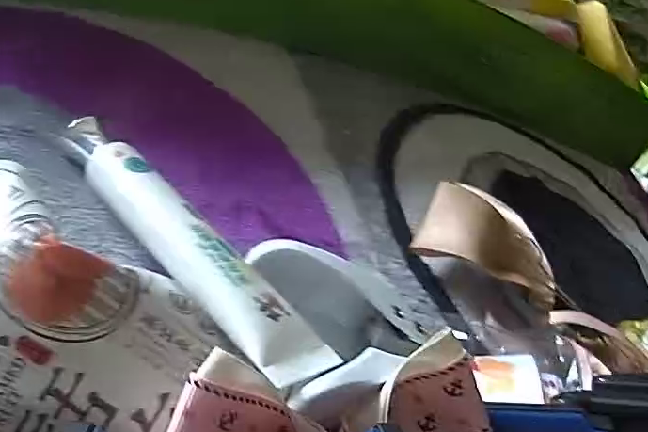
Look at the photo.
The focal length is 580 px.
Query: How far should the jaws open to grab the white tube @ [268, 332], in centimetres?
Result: 1.7 centimetres wide.
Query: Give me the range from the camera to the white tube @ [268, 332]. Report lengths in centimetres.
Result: Its depth is about 14.2 centimetres.
